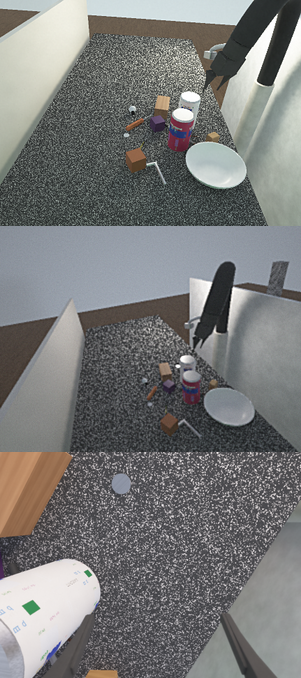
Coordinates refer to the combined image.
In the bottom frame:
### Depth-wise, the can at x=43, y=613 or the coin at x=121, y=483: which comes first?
The can, by the look of it.

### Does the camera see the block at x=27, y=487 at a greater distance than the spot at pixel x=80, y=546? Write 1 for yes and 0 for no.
0

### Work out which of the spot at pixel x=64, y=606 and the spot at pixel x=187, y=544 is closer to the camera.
The nearer one is the spot at pixel x=64, y=606.

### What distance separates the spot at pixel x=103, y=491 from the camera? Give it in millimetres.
That's 201 millimeters.

